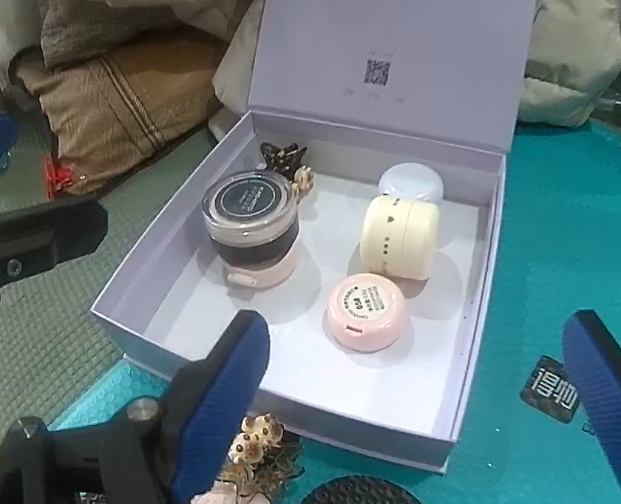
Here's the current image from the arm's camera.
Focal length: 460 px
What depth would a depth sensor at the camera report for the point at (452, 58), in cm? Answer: 30.1
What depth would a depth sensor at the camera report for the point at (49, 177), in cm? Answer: 41.2
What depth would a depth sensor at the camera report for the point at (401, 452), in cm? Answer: 22.4
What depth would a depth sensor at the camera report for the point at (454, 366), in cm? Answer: 26.6
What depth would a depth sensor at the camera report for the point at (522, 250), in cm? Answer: 32.1
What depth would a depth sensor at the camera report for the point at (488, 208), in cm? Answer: 34.5
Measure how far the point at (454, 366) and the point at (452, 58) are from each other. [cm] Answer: 21.8
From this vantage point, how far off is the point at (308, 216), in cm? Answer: 36.5
